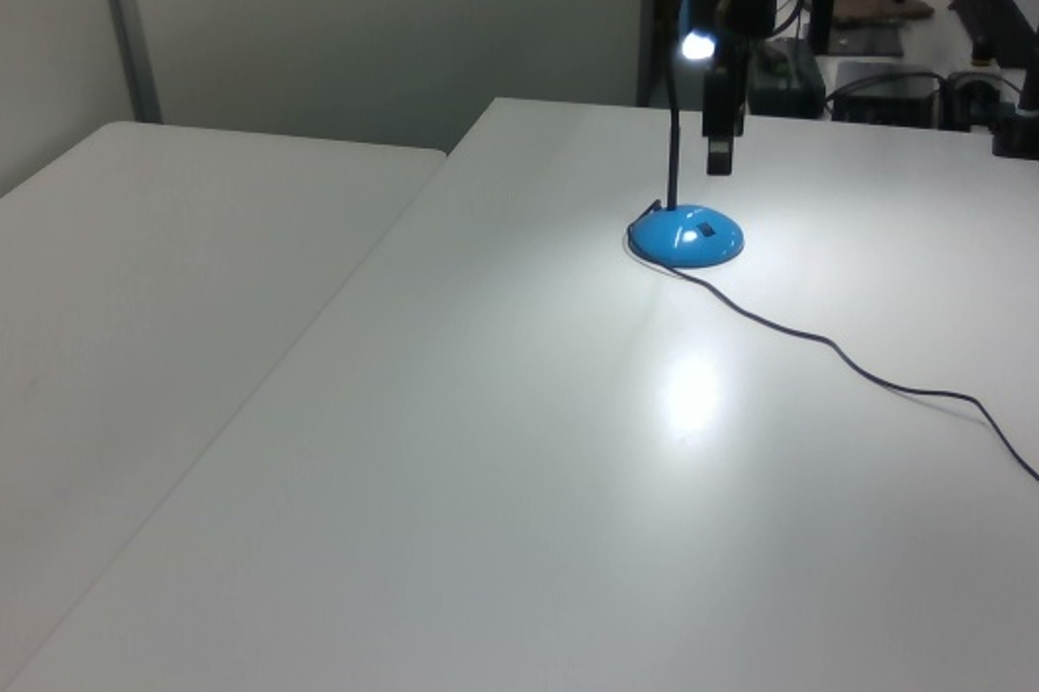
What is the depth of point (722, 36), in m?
1.015
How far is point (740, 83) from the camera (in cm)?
104.4
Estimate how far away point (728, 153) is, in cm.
106.5
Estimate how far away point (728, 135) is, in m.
1.029
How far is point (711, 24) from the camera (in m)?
1.014
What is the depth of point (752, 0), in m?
0.995
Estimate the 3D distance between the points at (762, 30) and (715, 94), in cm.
6.8
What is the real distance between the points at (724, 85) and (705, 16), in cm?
6.2
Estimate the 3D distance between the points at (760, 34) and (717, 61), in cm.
4.1
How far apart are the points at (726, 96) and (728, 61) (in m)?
0.037
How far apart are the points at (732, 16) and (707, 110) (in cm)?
7.8
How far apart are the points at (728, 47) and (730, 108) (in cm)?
5.3
